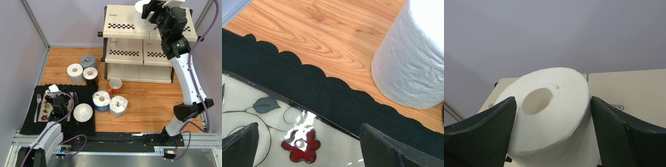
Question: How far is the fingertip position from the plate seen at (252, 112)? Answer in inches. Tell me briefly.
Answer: Approximately 3.4 in.

